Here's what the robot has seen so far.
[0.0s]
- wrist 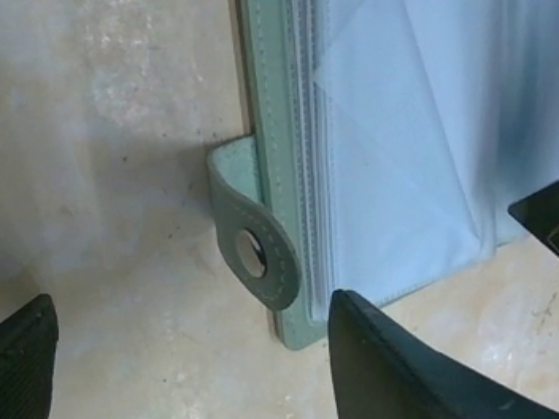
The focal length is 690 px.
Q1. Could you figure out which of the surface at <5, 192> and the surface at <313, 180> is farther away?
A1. surface at <313, 180>

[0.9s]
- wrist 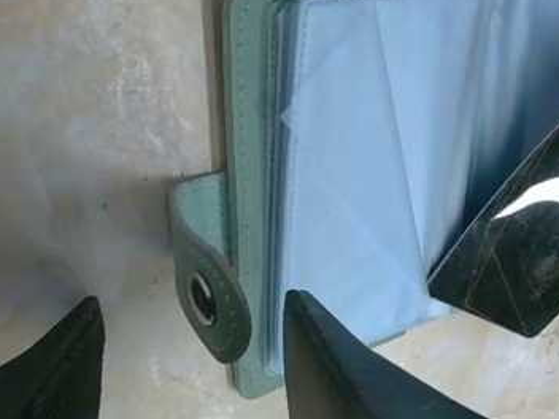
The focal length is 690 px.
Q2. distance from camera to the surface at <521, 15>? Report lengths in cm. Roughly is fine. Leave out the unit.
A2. 19

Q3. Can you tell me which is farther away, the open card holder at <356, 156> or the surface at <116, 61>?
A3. open card holder at <356, 156>

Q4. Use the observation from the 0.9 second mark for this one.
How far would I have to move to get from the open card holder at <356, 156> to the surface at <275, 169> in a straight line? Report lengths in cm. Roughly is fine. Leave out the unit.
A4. 2

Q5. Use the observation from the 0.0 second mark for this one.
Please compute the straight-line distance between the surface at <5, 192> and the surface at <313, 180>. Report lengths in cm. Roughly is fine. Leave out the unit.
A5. 7

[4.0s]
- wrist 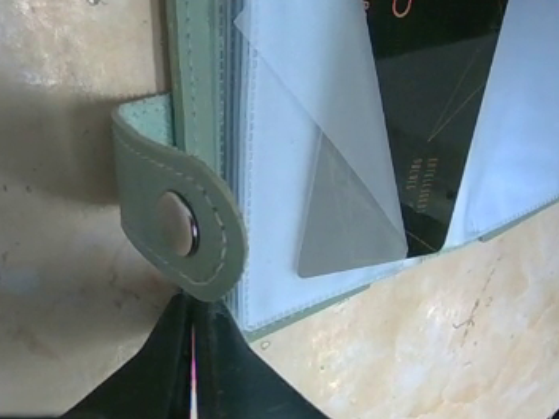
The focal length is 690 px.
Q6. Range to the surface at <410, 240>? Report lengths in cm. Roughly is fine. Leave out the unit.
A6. 18

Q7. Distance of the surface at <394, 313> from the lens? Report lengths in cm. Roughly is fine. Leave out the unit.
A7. 21

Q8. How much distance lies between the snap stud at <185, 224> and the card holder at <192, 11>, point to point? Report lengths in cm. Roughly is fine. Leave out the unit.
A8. 4

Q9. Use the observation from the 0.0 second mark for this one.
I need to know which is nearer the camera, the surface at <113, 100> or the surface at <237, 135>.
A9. surface at <113, 100>

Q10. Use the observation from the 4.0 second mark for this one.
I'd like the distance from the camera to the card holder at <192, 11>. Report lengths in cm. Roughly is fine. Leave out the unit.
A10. 13

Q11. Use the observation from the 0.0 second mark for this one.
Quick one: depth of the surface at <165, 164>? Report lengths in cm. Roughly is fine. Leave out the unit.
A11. 15

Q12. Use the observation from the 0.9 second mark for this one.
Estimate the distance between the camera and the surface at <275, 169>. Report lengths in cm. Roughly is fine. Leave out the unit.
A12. 16

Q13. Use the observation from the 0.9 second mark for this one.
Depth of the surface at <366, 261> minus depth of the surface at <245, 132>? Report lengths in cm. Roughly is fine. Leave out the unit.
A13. 3

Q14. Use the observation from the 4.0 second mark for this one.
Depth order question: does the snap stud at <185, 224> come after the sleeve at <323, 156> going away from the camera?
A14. No.

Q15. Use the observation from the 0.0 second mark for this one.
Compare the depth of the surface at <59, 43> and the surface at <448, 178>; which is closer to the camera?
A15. surface at <59, 43>

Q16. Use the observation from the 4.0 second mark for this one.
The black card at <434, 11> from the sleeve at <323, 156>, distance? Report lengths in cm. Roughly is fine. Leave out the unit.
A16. 4

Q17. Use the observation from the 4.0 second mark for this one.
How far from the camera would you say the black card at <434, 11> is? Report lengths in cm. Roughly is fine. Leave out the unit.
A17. 16

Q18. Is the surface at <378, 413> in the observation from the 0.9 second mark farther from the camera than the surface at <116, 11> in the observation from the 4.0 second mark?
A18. No.

